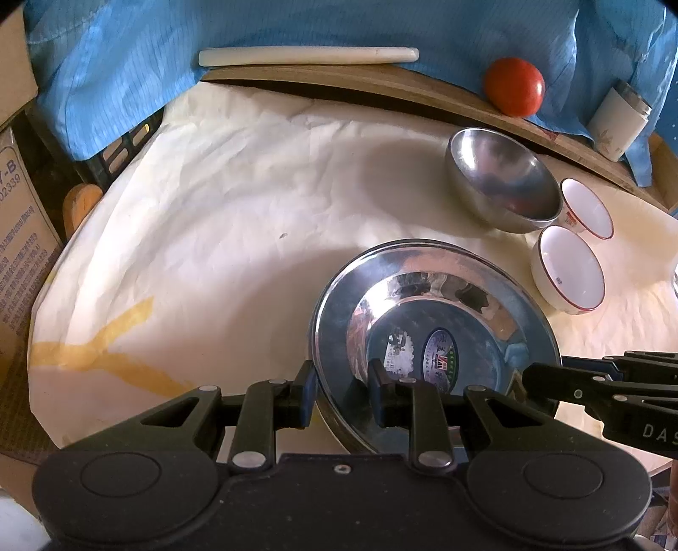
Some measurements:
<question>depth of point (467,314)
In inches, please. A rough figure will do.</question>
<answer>8 inches</answer>
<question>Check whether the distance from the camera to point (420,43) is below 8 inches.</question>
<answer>no</answer>
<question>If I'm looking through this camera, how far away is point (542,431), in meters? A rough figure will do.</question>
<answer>0.06 meters</answer>
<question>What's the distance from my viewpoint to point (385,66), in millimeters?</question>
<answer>277 millimeters</answer>
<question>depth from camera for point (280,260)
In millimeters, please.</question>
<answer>229 millimeters</answer>
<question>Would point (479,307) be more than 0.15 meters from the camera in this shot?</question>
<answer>yes</answer>
